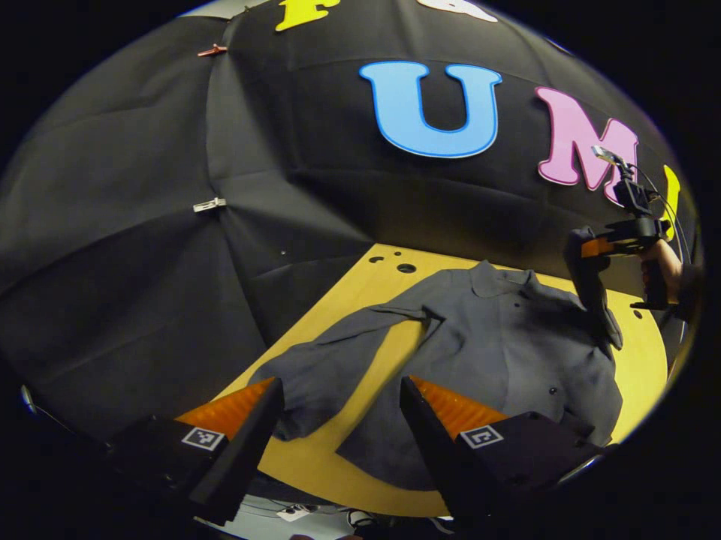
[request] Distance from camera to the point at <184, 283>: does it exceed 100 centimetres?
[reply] No
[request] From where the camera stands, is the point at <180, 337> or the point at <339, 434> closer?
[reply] The point at <339, 434>
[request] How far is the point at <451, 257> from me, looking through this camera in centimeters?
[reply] Around 71.6 centimetres
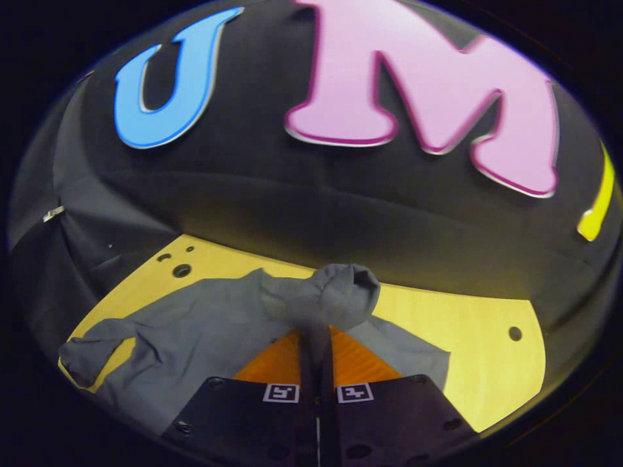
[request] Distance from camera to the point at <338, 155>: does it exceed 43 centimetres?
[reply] No
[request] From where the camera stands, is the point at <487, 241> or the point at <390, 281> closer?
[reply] The point at <487, 241>
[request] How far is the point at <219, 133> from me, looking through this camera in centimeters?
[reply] Around 24.9 centimetres
